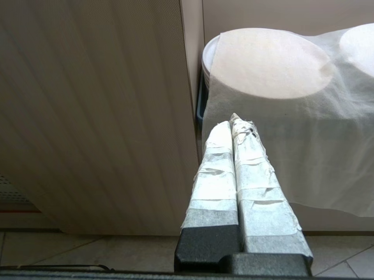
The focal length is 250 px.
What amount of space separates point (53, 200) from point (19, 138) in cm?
20.1

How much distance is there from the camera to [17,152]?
0.485 m

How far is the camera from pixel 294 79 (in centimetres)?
39.5

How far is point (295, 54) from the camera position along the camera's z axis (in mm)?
447

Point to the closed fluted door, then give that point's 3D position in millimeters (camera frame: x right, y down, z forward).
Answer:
(78, 117), at (-167, -35, 405)

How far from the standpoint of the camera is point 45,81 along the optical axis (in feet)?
1.193

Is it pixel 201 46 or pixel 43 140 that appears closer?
pixel 43 140

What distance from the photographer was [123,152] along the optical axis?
0.452 metres

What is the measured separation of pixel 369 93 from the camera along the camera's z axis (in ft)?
1.244

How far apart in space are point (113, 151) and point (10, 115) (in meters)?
0.163

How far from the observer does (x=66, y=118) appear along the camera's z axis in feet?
1.343

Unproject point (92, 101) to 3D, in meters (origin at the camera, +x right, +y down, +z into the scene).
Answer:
(-0.135, -0.056, 0.378)

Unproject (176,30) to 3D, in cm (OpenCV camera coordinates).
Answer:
(-1.2, -12.5, 28.9)

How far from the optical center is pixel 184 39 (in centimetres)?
29.5

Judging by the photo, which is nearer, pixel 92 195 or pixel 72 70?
pixel 72 70

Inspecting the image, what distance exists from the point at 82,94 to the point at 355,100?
16.61 inches

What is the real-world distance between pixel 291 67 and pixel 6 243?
2.950 ft

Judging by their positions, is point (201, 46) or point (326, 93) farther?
point (201, 46)
